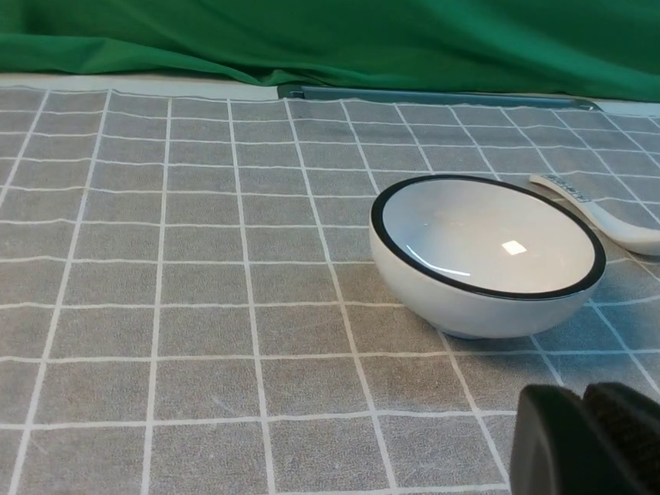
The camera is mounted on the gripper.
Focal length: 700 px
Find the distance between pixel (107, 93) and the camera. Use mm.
559 mm
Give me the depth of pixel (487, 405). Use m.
0.321 m
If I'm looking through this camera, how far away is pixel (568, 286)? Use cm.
33.4 cm
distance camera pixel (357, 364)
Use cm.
33.2 cm
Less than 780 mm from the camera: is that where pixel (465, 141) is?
yes
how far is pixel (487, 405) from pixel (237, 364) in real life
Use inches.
4.6 in
